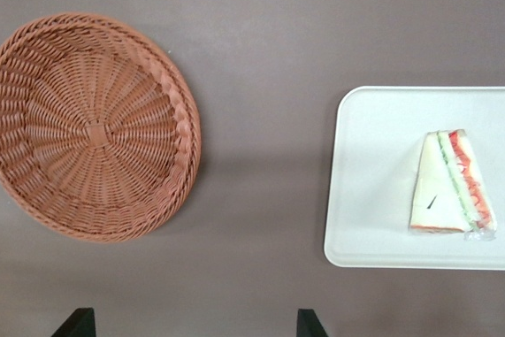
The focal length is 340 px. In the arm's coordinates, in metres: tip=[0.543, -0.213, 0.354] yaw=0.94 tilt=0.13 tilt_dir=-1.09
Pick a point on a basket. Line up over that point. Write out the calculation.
Basket: pixel (89, 114)
Where the gripper would land: (228, 171)
Offset right in the image ≈ -0.193 m
Offset up in the image ≈ 0.083 m
Image right, in the arm's axes = (cos(yaw), sin(yaw)) = (cos(0.94), sin(0.94)) = (0.590, 0.808)
Image up, in the arm's axes = (-sin(yaw), cos(yaw)) = (-0.808, 0.590)
Move = offset right × image right + offset up × image up = -0.193 × (0.590, 0.808) + 0.083 × (-0.808, 0.590) = (-0.181, -0.107) m
Goal = tip + move = (0.543, -0.213) + (-0.181, -0.107) = (0.362, -0.320) m
Distance to move = √((-0.181)² + (-0.107)²) = 0.210 m
Lined up before the move (within 0.02 m)? 0.210 ≥ 0.02, so no
